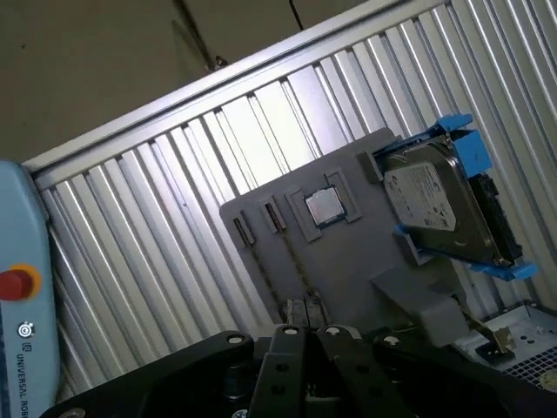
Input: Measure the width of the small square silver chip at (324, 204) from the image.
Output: 3.2 centimeters, roughly.
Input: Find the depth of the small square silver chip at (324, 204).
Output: Its depth is about 35.9 centimeters.
